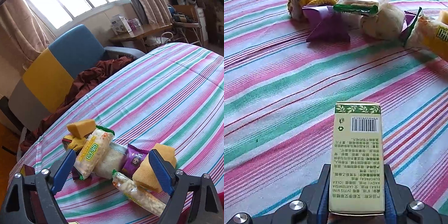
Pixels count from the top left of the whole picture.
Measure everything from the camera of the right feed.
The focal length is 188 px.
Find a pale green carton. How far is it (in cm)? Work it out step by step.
Pixel: (357, 151)
Edges: (331, 158), (383, 158)
Apparent size = 383 - 331 = 52 px
Physical size ≈ 2.8 cm
Depth = focal length * physical size / apparent size = 188 * 2.8 / 52 = 10.1 cm
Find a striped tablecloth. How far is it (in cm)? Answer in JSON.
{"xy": [238, 96], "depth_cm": 15.2}
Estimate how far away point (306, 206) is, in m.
0.076
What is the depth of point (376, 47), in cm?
22.6
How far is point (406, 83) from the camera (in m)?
0.198
